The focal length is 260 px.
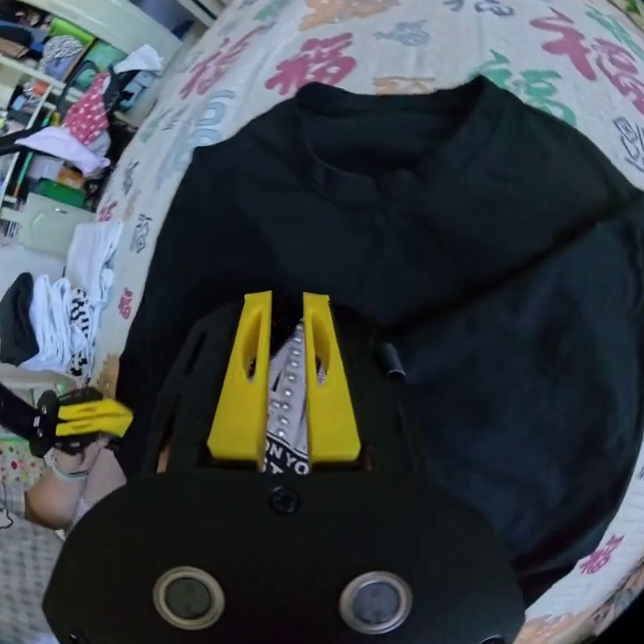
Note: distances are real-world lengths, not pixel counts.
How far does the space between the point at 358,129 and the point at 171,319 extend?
0.252 meters

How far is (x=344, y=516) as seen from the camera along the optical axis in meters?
0.046

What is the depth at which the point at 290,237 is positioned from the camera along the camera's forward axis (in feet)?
0.625

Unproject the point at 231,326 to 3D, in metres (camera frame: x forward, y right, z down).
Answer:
(0.093, -0.034, 0.002)

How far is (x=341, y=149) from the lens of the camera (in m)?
0.169

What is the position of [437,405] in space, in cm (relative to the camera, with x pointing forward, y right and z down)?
(14.2, 6.9, 5.0)

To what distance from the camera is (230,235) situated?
0.709 ft

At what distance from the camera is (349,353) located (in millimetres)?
88

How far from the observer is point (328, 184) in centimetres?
17.8

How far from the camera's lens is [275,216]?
19.7cm

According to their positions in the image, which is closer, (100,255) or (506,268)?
(506,268)

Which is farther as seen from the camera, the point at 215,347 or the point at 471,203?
the point at 471,203

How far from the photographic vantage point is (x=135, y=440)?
26.7cm

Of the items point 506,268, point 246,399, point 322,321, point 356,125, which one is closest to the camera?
point 246,399

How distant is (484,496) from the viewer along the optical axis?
0.124 metres

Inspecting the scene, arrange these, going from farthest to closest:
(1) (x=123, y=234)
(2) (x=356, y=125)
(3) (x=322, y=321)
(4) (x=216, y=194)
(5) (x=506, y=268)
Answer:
(1) (x=123, y=234)
(4) (x=216, y=194)
(2) (x=356, y=125)
(5) (x=506, y=268)
(3) (x=322, y=321)

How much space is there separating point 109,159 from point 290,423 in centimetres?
117.5

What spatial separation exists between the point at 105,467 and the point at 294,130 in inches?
22.38

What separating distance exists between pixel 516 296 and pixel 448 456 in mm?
100

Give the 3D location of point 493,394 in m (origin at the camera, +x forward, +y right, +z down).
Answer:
(0.129, 0.100, 0.043)

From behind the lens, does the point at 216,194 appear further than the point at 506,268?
Yes

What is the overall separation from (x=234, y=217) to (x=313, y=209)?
8.2cm

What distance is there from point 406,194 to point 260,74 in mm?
277
